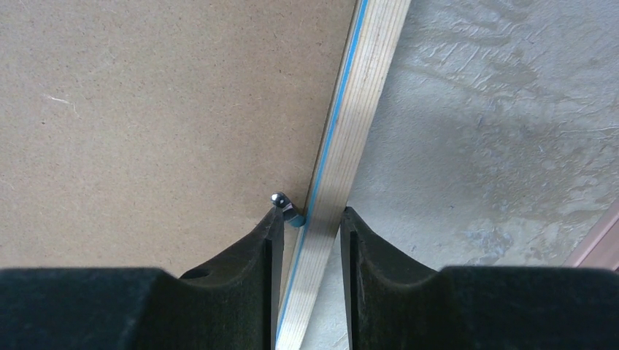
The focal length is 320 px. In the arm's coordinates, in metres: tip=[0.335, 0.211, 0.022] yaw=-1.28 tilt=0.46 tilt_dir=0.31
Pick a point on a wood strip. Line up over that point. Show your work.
Wood strip: pixel (379, 16)
Where the gripper would land: (312, 212)
Gap right in the picture ≈ 0.026 m
Gap up in the picture ≈ 0.082 m
Picture right, in the arm's axes = (cos(yaw), sin(yaw)) = (cos(-1.28), sin(-1.28)) = (0.287, -0.958)
Picture up, in the arm's axes = (-sin(yaw), cos(yaw)) = (0.958, 0.287)
Move = gap right × picture right + gap up × picture up = 0.026 × (0.287, -0.958) + 0.082 × (0.958, 0.287) = (0.086, -0.001) m
Goal = tip + move = (0.335, 0.211) + (0.086, -0.001) = (0.421, 0.210) m
Distance to move = √(0.086² + (-0.001)²) = 0.086 m
Lined up before the move (within 0.02 m)? 0.086 ≥ 0.02, so no
